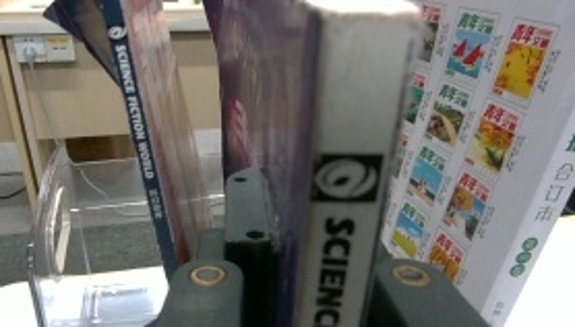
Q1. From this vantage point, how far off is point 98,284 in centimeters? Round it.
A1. In this image, the depth of point 98,284 is roughly 38 cm.

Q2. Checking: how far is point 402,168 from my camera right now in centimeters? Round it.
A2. Relative to the camera, point 402,168 sits at a depth of 28 cm.

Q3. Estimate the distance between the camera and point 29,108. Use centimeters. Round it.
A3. The z-distance from the camera to point 29,108 is 138 cm.

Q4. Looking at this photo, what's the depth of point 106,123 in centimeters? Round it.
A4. From the lens, point 106,123 is about 148 cm away.

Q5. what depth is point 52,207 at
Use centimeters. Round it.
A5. Point 52,207 sits 26 cm from the camera.

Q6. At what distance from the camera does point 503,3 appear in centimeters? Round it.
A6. The distance between the camera and point 503,3 comes out to 21 cm.

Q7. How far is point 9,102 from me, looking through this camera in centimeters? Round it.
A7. From the viewpoint of this photo, point 9,102 is 134 cm away.

